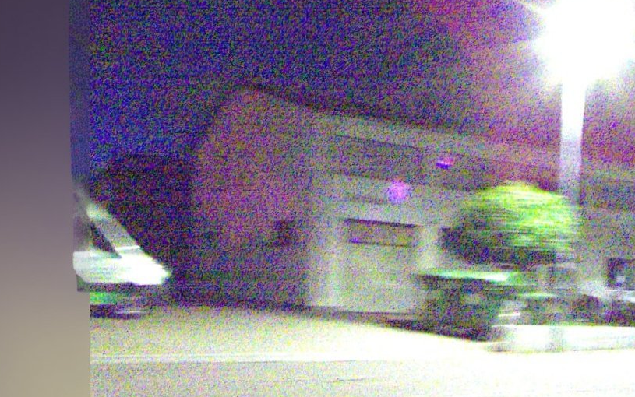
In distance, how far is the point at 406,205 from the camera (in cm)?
2573

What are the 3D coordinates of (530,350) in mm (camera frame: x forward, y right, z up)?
(14261, 3969, -2733)

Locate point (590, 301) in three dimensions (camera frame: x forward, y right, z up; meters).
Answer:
(29.97, 10.61, -3.88)

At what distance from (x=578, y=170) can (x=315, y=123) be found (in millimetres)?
11899

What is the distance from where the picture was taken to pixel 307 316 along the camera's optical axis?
61.1ft

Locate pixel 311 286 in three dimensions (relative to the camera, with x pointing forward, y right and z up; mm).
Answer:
(23717, -209, -2628)

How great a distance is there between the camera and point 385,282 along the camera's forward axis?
25.5 metres

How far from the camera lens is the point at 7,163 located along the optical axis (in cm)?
4659

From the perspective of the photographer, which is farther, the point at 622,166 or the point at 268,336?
the point at 622,166

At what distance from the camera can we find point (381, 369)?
10.8 m

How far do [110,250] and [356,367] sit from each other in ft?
25.0

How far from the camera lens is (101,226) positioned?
1628 centimetres

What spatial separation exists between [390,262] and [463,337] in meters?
9.99

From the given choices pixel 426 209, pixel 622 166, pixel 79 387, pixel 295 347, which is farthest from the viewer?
pixel 622 166

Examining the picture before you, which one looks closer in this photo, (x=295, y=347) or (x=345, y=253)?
(x=295, y=347)

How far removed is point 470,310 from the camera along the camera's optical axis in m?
16.5

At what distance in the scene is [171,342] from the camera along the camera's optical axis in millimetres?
12128

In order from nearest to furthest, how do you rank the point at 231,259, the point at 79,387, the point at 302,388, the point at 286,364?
the point at 79,387 → the point at 302,388 → the point at 286,364 → the point at 231,259

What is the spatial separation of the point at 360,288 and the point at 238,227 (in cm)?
572

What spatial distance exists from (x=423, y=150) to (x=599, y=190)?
894cm

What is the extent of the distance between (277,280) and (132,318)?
34.4 ft

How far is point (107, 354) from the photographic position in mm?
10568

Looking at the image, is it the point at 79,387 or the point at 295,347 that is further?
the point at 295,347
